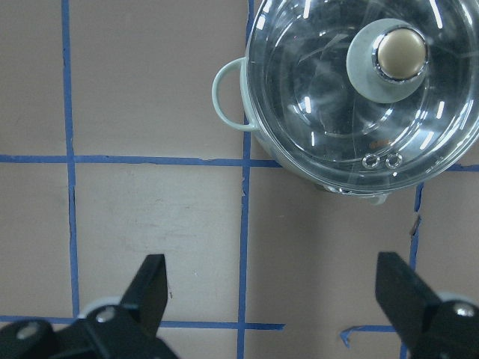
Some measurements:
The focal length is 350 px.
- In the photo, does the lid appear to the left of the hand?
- no
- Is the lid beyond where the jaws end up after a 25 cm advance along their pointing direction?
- no
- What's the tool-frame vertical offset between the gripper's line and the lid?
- Looks like 8.7 cm up.
